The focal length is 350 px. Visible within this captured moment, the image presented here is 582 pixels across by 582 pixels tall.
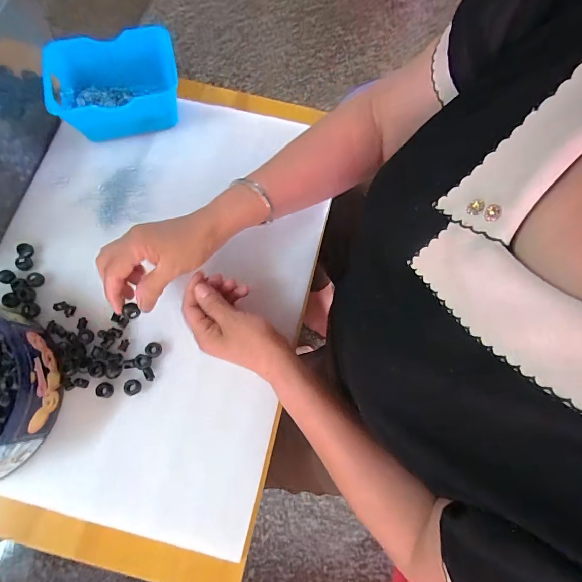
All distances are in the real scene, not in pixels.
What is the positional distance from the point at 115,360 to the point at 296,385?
20.2cm

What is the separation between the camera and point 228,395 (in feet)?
1.271

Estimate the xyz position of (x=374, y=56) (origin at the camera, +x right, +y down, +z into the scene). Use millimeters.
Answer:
(273, -773, 1203)

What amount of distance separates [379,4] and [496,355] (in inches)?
59.15

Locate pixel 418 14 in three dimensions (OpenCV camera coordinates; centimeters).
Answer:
(43.2, -94.0, 125.3)

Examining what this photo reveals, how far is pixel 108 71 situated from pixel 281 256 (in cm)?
32.5

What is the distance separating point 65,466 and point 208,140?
42.4cm

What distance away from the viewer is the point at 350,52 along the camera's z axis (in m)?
1.196

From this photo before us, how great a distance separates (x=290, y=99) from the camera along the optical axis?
3.744ft

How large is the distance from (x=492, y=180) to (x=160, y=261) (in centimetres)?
27.5

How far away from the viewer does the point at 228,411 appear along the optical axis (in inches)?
15.02

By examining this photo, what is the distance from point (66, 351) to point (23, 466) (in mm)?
120

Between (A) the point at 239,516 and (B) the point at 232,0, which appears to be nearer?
(A) the point at 239,516

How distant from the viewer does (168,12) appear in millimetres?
1149

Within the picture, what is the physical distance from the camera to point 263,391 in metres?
0.390

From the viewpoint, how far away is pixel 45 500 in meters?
0.334

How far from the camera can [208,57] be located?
1122mm

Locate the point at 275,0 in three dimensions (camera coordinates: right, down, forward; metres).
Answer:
(-0.056, -0.966, 1.204)

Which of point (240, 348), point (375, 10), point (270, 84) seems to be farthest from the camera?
point (375, 10)

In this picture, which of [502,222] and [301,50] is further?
[301,50]

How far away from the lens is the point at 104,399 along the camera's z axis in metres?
0.364

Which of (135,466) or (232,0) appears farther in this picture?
(232,0)

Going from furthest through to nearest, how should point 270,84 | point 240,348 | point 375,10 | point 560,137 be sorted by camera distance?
point 375,10
point 270,84
point 240,348
point 560,137
